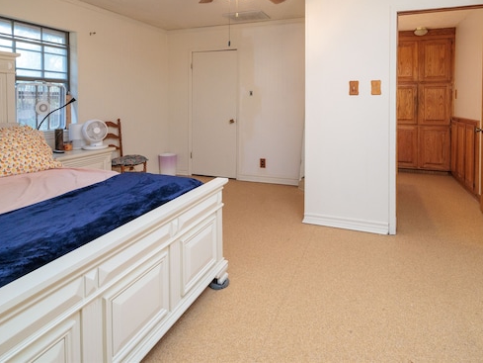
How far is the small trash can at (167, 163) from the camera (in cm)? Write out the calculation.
Edge pixels: (168, 153), (168, 175)
Actual size ≈ 33.9 cm
Size in pixels = 175 - 153 = 22 px
Focal length ≈ 360 px
Depth = focal length · actual size / size in pixels = 360 · 33.9 / 22 = 554.7 cm
